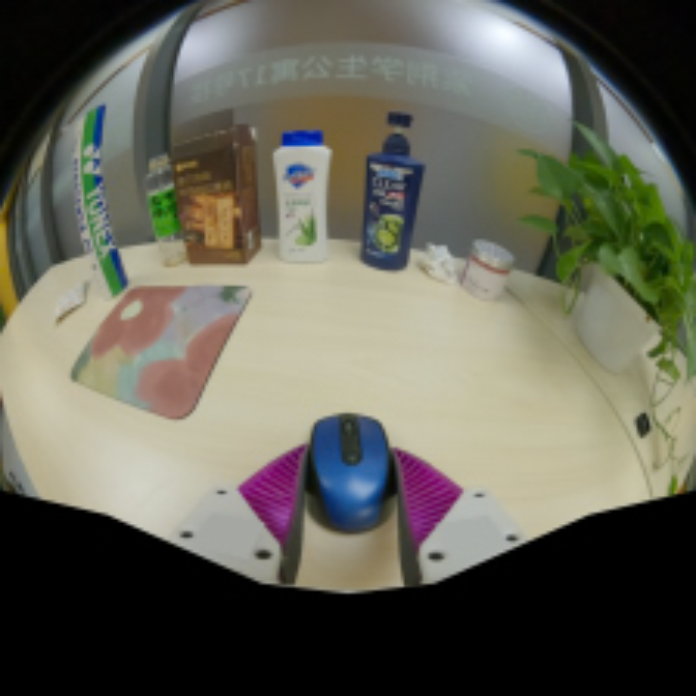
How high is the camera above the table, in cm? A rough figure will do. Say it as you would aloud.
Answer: twenty centimetres
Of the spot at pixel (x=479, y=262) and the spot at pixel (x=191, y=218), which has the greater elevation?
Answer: the spot at pixel (x=191, y=218)
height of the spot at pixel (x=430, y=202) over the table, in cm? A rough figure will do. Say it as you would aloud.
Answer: seven centimetres
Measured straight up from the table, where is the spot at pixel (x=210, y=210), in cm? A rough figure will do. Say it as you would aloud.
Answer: ten centimetres
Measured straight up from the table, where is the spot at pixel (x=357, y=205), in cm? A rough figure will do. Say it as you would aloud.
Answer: four centimetres
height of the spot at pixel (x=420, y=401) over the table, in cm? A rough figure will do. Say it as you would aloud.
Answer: zero centimetres
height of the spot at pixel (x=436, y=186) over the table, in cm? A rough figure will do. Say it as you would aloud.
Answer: eleven centimetres
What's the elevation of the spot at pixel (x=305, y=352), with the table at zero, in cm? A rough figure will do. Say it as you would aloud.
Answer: zero centimetres
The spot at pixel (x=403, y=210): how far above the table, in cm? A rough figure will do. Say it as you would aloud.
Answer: ten centimetres
